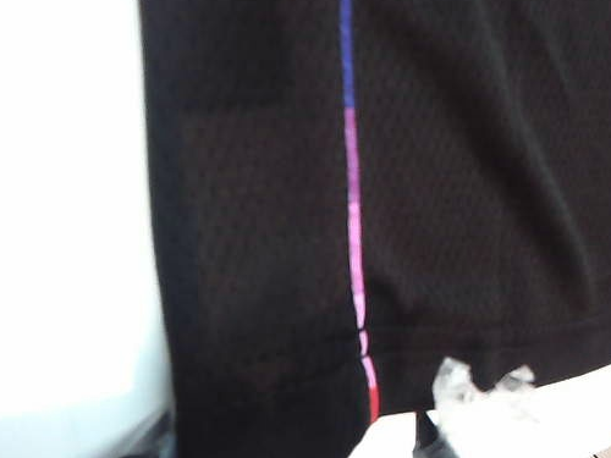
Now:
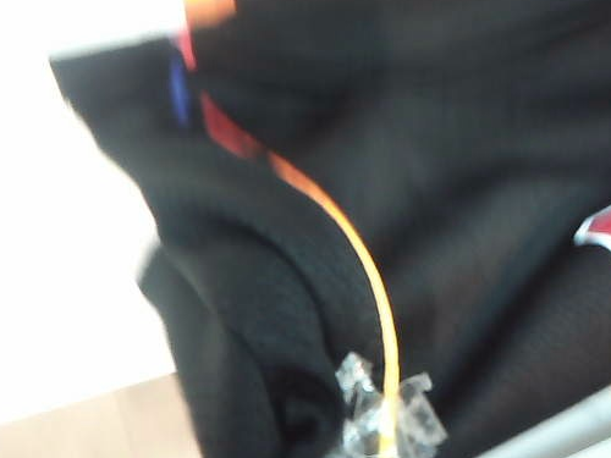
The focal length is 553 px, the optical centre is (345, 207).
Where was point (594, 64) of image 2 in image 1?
out of view
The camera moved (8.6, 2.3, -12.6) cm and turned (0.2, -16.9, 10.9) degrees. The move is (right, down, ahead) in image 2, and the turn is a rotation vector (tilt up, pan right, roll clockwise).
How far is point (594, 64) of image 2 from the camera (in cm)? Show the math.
In image 1: out of view, so can't triangulate
Estimated depth ~ 26.3 cm
